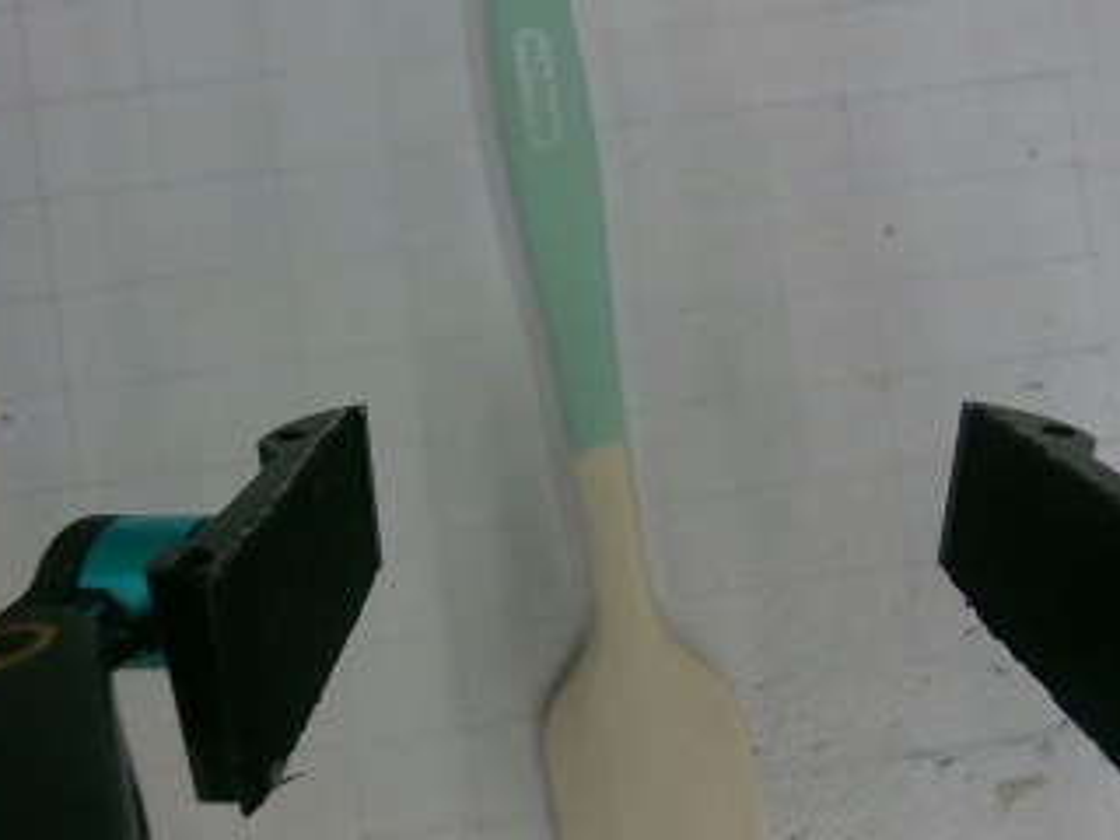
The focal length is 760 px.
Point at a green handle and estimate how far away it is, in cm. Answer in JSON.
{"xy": [547, 131], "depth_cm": 15.6}
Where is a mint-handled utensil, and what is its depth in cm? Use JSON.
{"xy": [649, 761], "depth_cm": 15.6}
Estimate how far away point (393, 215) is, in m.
0.155
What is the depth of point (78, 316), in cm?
15.3
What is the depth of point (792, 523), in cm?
15.7
